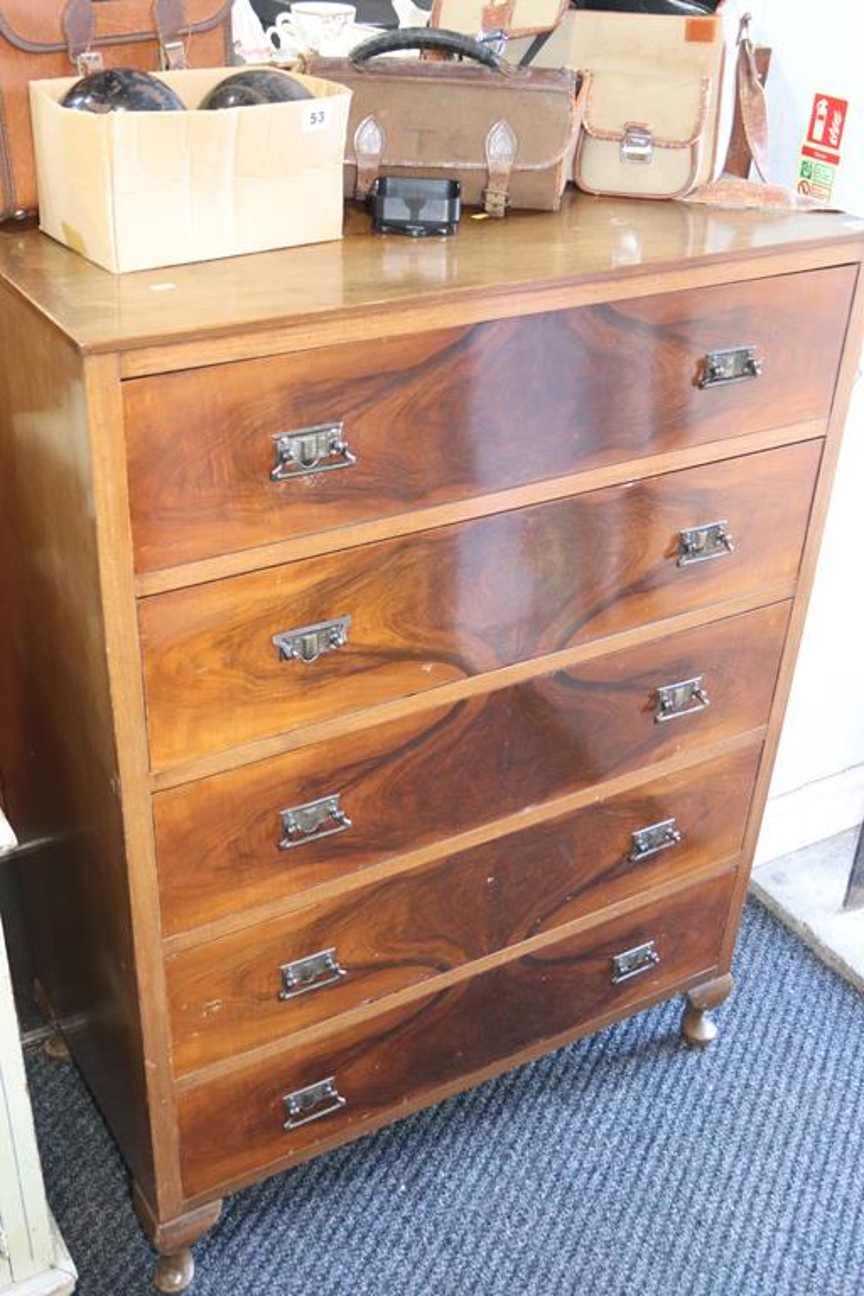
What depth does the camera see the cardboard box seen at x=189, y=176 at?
2.16 metres.
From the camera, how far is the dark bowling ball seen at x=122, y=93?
2.18 metres.
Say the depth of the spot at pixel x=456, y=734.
2.47 metres.
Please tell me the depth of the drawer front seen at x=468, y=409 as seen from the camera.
2.25 metres.
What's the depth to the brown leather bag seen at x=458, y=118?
2.39 metres.
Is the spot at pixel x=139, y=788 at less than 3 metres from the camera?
Yes.
